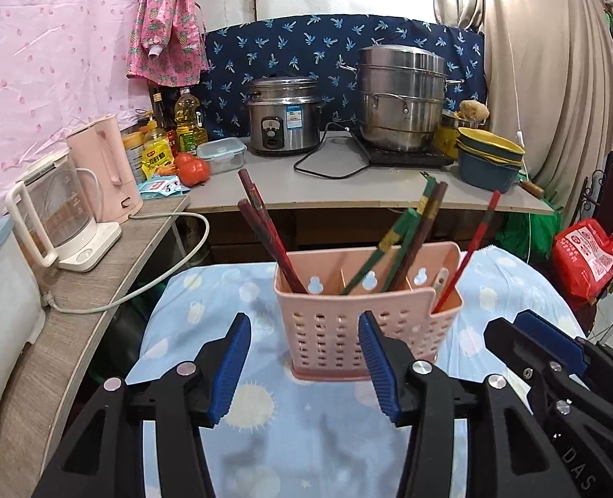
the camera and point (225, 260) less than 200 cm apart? Yes.
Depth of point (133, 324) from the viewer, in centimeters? ~50.2 cm.
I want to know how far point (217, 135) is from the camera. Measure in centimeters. ~109.4 cm.
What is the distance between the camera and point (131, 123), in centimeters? ~75.9 cm.
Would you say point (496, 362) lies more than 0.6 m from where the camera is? No.
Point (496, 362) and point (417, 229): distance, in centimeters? ~23.2 cm.
